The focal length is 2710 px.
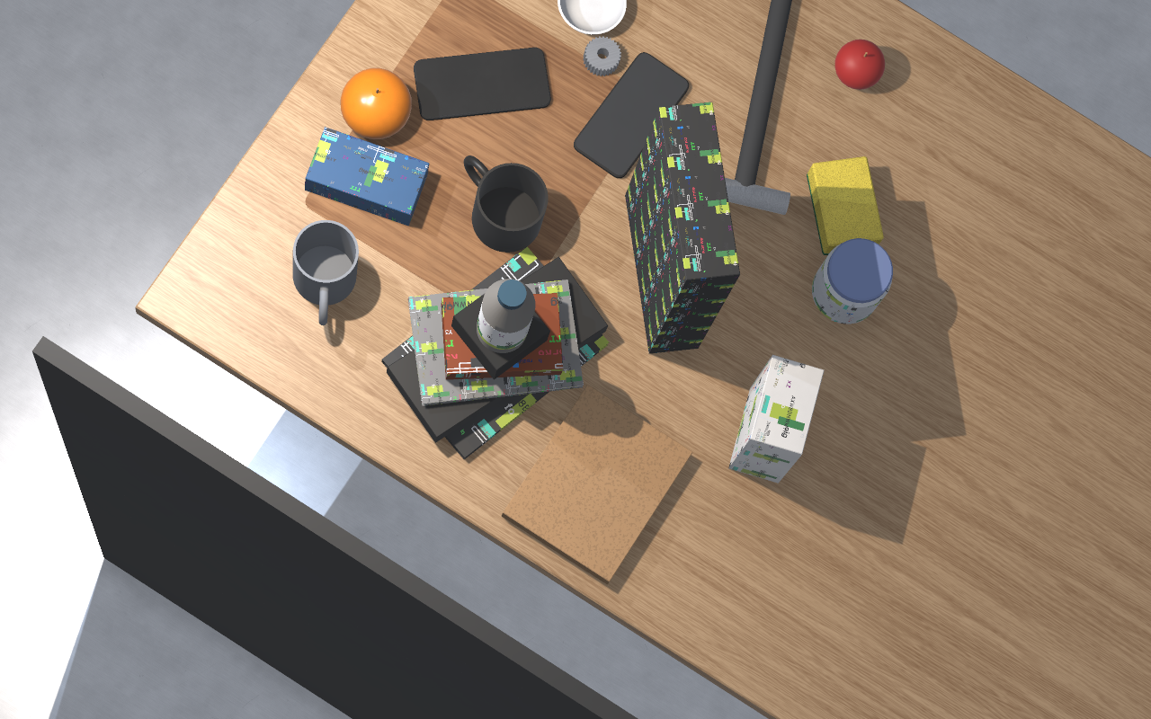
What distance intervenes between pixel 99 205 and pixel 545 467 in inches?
49.77

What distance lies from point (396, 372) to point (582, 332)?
0.720 feet

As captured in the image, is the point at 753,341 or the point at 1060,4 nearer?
the point at 753,341

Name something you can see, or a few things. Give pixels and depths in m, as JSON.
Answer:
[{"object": "box", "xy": [366, 176], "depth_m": 3.130}, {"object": "mug", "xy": [506, 204], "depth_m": 3.182}]

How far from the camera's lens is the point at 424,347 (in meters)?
3.078

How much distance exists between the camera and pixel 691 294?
292.4 cm

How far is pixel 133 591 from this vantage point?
155.39 inches

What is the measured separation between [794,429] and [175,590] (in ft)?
3.870

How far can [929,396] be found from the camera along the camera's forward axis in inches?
125.20

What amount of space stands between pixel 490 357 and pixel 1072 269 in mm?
733

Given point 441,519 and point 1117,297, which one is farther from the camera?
point 441,519

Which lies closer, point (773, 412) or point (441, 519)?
point (773, 412)

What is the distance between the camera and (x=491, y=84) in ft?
10.543

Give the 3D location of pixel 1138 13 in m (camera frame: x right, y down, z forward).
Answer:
(0.904, -0.556, 4.350)

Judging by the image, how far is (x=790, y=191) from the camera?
3.227m

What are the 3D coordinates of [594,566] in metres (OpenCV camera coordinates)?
(0.022, 0.234, 3.065)

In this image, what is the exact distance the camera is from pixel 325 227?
3079mm

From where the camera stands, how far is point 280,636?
11.882 ft
